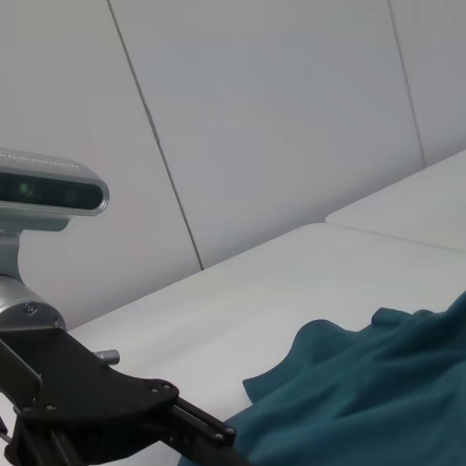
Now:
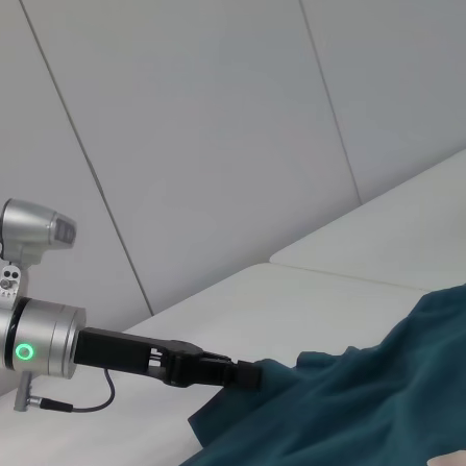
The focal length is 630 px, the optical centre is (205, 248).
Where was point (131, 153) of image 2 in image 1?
[190, 103]
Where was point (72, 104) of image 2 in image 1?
[133, 49]
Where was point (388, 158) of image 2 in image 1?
[458, 119]
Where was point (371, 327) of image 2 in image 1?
[434, 294]
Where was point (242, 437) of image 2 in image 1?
[295, 395]
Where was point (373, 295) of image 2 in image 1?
[437, 261]
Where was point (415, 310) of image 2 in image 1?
out of view
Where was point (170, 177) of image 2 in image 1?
[228, 129]
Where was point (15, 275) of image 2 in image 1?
moved
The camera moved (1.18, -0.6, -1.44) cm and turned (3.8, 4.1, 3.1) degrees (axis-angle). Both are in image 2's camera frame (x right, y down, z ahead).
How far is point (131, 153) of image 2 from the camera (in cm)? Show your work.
In image 1: (190, 103)
Lens distortion: small
Corrected for the turn = (190, 103) rotated by (-3.8, -4.1, -3.1) degrees = (139, 148)
Parallax in x = 139 - 131 = 8 px, too small to triangulate
Depth by eye ≈ 87.3 cm
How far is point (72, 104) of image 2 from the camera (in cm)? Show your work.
In image 1: (133, 49)
Lens distortion: small
Corrected for the turn = (133, 49) rotated by (-3.8, -4.1, -3.1) degrees = (79, 97)
Parallax in x = 79 - 72 = 7 px, too small to triangulate
Depth by eye ≈ 83.2 cm
